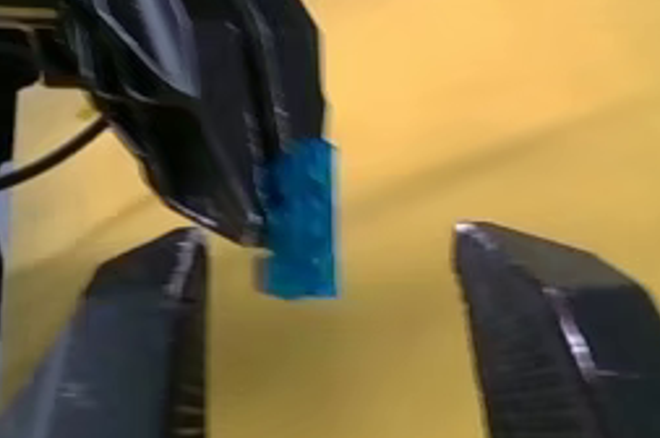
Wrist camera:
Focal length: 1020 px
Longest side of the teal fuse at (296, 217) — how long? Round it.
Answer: 2 centimeters or so.
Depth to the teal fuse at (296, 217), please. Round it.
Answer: It's 13 centimeters away.
